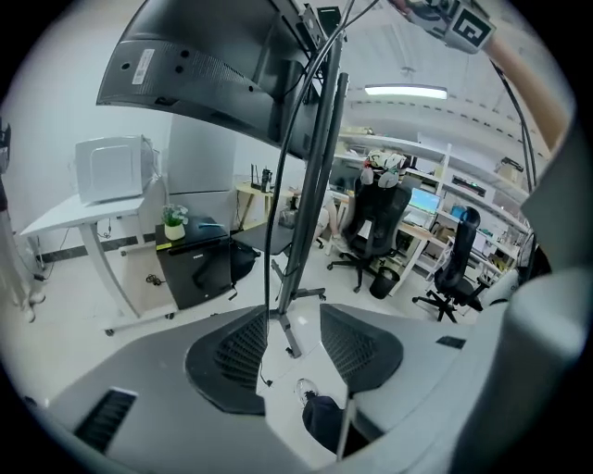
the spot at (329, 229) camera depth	163 centimeters
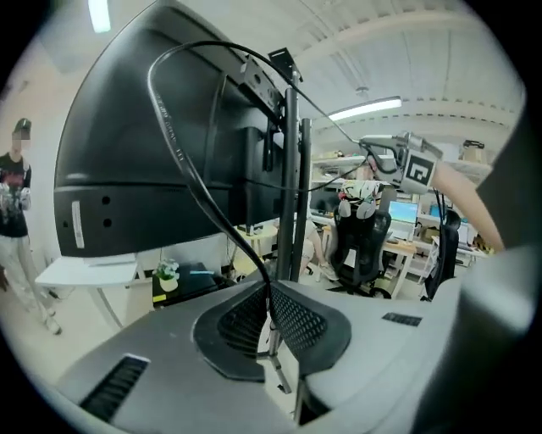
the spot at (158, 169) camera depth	18 centimeters
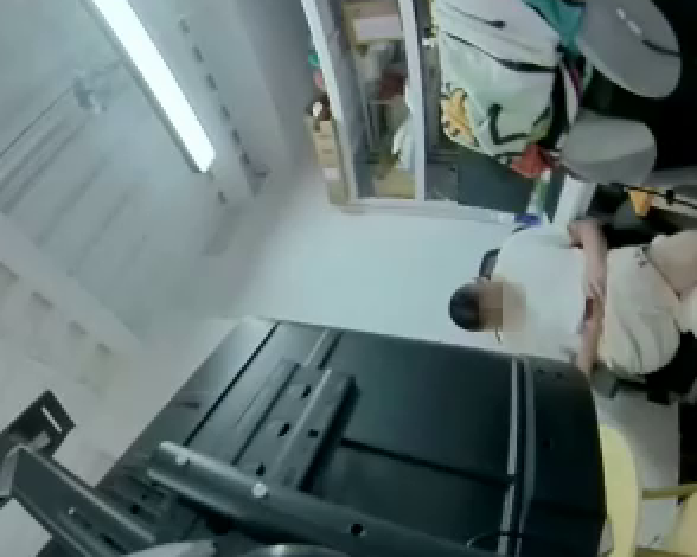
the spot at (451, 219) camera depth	240 centimeters
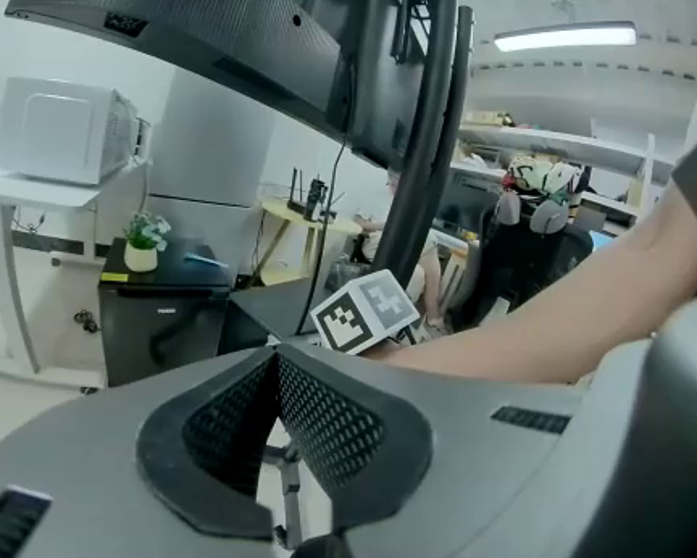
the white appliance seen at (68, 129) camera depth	24 centimeters
